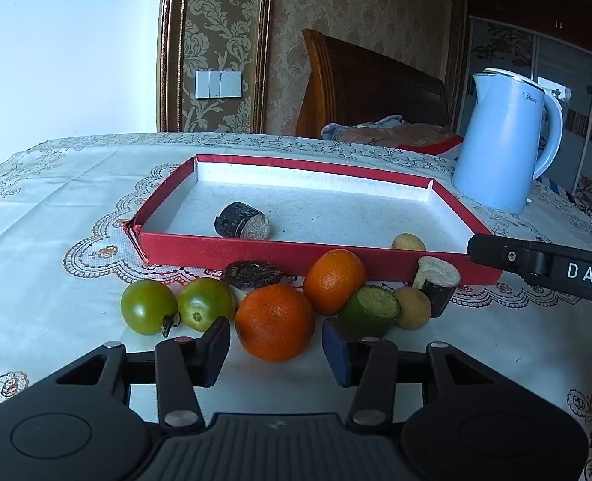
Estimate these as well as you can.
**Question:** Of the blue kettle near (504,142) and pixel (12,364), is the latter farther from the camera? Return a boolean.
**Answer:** False

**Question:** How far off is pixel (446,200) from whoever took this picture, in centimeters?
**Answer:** 36.7 centimeters

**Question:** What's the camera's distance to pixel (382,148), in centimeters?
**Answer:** 68.6 centimeters

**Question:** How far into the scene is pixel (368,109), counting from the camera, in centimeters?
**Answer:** 146.1 centimeters

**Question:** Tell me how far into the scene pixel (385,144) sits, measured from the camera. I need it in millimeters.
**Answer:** 1147 millimeters

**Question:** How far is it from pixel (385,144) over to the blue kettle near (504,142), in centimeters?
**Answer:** 75.5 centimeters

